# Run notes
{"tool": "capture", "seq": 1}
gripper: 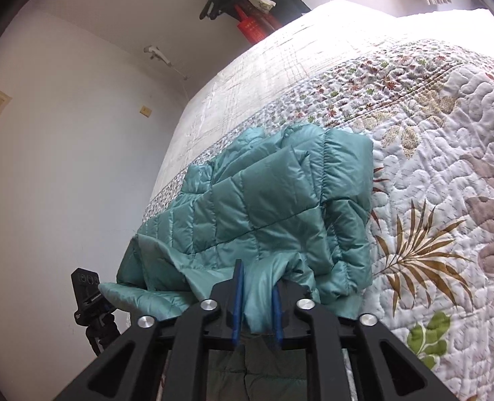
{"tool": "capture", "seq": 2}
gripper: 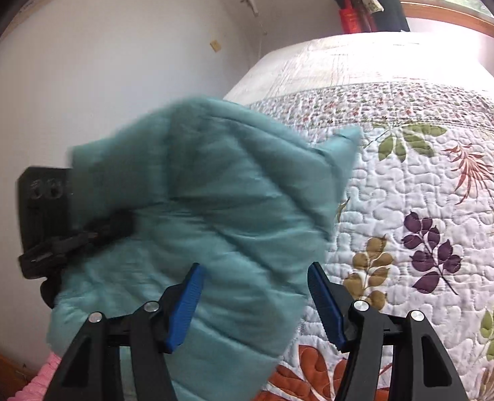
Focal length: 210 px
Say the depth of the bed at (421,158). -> 16.9 cm.
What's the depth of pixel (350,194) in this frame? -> 20.2 cm.
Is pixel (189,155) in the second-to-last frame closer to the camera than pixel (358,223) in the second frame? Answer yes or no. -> No.
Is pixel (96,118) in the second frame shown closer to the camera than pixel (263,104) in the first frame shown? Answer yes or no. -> No.
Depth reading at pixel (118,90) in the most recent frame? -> 86.4 cm.
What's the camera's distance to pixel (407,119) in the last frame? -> 22.3 cm.
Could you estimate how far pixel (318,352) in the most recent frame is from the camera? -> 12.7 cm.
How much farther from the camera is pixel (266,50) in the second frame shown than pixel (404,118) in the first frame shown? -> 130.2 cm.
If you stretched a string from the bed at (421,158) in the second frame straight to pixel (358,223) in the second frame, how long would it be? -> 11.8 cm.
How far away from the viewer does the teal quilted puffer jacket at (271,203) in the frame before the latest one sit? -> 17.3 cm.
